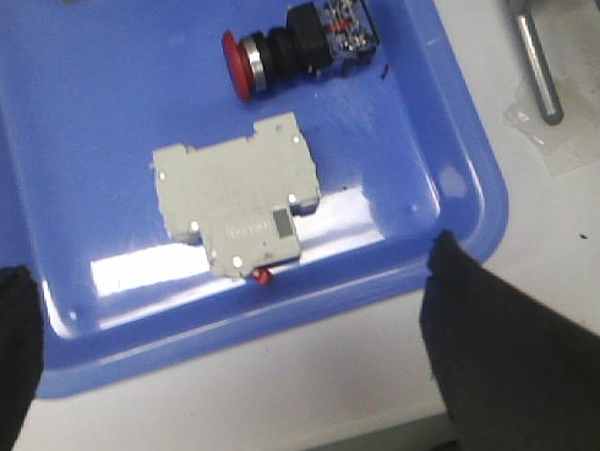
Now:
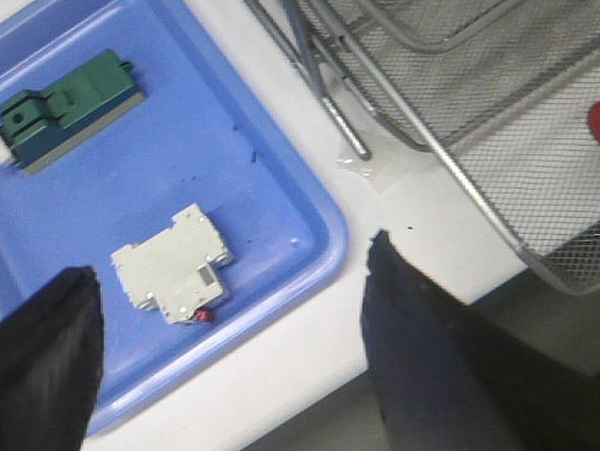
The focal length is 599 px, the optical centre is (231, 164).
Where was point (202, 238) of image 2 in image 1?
[290, 167]
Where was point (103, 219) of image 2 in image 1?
[150, 97]
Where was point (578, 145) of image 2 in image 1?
out of view
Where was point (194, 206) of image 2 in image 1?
[290, 116]
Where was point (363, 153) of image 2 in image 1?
[551, 113]
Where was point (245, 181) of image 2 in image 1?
[365, 103]
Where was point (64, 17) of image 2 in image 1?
out of view
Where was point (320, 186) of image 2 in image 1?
[486, 145]
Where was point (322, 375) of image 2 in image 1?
[400, 402]
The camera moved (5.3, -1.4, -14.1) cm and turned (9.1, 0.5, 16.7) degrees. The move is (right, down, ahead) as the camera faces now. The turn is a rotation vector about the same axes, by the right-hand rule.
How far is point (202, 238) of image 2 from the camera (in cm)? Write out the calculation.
Match in image 1: (290, 167)
Lens distortion: small
Corrected for the turn = (290, 167) rotated by (-9.1, -0.5, -16.7) degrees = (298, 245)
Shift in x = 298 - 202 = 96 px
Pixels from centre = 298 - 231 = 67 px
Depth = (focal length · move right - pixels from centre · move ahead) / shift = (599 · 5.3 - 67 · (-14.1)) / 96 = (3174.7 - (-944.7)) / 96 = 4119.4 / 96 = 42.9 cm
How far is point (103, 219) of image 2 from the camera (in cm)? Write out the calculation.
Match in image 1: (150, 97)
Lens distortion: small
Corrected for the turn = (150, 97) rotated by (-9.1, -0.5, -16.7) degrees = (143, 218)
Shift in x = 143 - 103 = 40 px
Pixels from centre = 143 - 231 = -88 px
Depth = (focal length · move right - pixels from centre · move ahead) / shift = (599 · 5.3 - (-88) · (-14.1)) / 40 = (3174.7 - 1240.8) / 40 = 1933.9 / 40 = 48.3 cm
